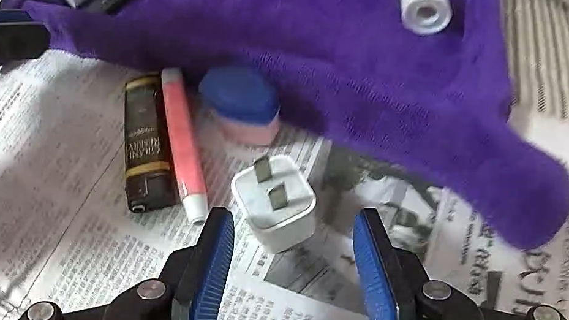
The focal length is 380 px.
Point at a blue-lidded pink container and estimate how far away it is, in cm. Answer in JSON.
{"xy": [240, 103], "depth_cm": 15.4}
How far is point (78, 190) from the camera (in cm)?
16.9
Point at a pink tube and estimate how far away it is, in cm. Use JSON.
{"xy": [183, 143], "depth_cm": 16.4}
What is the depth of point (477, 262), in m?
0.14
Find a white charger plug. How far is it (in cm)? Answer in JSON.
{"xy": [277, 211], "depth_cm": 13.1}
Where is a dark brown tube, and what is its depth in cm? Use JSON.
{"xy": [146, 143], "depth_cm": 17.1}
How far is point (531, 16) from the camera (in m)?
0.22
